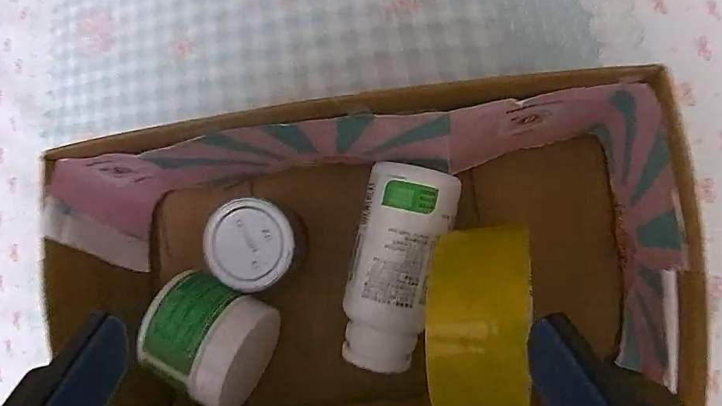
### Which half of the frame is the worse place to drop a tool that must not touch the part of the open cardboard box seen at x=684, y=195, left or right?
right

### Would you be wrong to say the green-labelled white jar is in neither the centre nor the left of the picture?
yes

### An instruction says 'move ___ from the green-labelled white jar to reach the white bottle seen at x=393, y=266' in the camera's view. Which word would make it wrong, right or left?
left

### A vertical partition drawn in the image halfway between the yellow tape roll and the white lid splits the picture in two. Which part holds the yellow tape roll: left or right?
right

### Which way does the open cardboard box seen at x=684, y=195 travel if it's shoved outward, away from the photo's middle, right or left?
right

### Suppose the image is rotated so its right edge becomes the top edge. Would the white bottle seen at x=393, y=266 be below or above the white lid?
above

